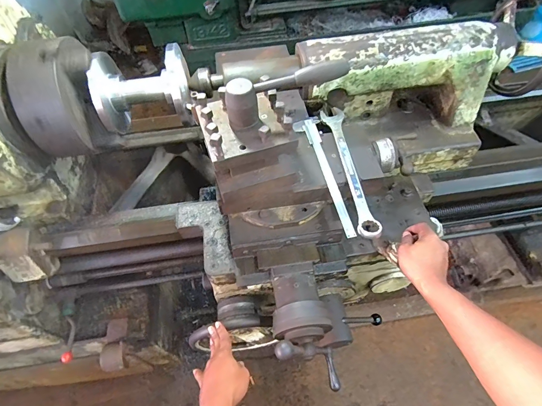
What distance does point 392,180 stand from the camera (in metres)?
0.738

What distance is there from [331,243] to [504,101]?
0.883m

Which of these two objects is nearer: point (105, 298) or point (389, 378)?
point (105, 298)

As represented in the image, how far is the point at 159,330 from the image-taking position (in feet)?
3.731

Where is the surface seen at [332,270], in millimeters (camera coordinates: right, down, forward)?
(119, 132, 639)

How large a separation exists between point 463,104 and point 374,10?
77.36 inches

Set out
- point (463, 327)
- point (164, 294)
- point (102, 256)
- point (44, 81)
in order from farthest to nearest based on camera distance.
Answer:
point (164, 294) → point (102, 256) → point (44, 81) → point (463, 327)

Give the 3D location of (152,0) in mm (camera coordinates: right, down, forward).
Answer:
(-619, -1062, 1711)

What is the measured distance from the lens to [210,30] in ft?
6.314

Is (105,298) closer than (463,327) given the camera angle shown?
No

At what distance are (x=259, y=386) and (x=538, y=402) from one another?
1179mm

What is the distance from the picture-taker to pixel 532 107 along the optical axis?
3.507ft

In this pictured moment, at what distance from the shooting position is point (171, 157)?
1004 millimetres

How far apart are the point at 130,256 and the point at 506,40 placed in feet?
3.298

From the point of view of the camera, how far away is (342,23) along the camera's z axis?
85.26 inches

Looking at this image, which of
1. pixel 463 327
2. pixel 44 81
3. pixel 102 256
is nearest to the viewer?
pixel 463 327

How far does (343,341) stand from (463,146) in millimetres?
527

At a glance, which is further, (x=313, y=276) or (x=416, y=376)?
(x=416, y=376)

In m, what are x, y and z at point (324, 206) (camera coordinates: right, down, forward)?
(0.105, 0.007, 0.648)

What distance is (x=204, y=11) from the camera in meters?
1.770

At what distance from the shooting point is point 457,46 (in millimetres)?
670

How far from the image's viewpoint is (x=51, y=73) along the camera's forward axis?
57.0 centimetres

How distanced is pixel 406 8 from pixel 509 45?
190.8cm
